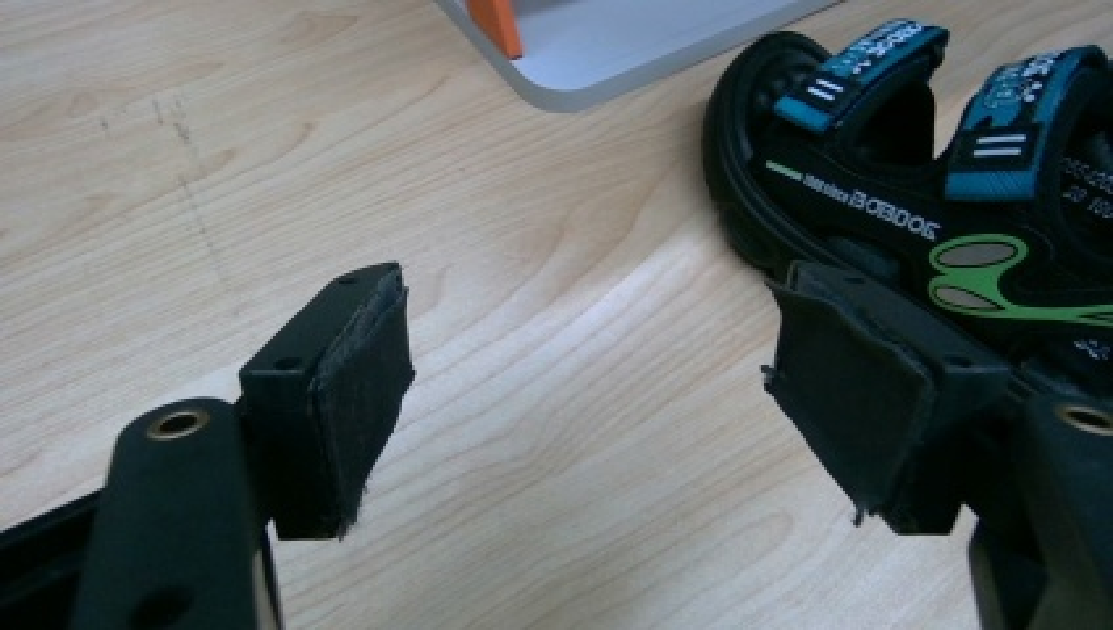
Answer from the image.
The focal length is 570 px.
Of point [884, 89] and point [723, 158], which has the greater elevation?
Point [884, 89].
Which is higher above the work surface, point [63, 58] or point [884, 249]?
Point [884, 249].
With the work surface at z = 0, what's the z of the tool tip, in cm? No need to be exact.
8 centimeters.
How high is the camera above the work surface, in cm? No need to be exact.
18 centimeters.
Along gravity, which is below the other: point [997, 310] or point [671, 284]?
Point [671, 284].
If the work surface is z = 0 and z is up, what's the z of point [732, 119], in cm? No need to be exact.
3 centimeters.
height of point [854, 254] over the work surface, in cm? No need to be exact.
3 centimeters.
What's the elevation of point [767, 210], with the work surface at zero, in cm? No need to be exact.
2 centimeters.
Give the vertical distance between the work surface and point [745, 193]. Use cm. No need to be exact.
2 centimeters.
